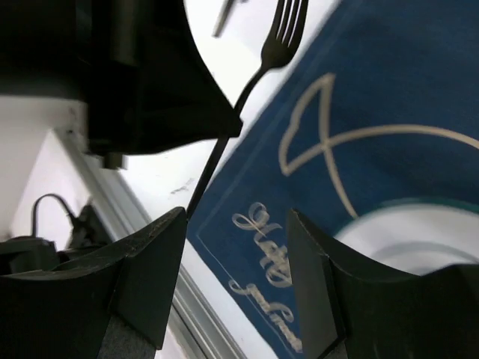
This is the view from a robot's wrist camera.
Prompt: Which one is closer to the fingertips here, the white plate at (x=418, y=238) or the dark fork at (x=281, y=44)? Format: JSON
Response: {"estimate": "dark fork"}

